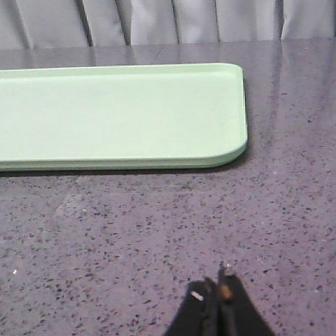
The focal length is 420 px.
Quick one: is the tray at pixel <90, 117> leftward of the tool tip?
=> Yep.
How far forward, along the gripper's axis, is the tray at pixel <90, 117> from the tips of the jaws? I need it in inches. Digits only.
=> 12.6
